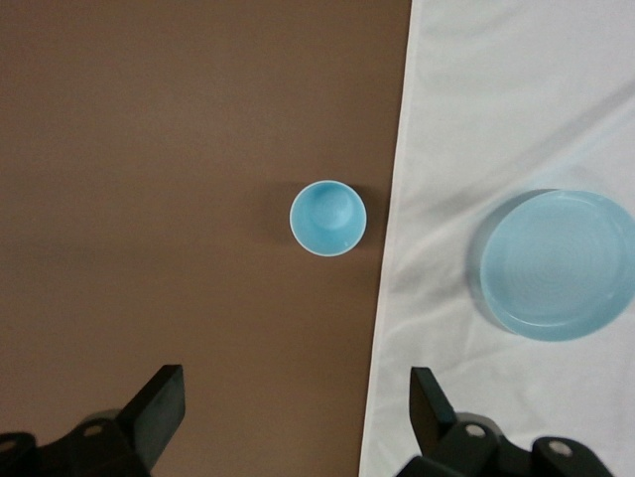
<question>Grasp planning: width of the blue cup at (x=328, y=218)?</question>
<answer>8.4 centimetres</answer>
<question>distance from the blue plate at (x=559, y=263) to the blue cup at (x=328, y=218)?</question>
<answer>28.3 centimetres</answer>
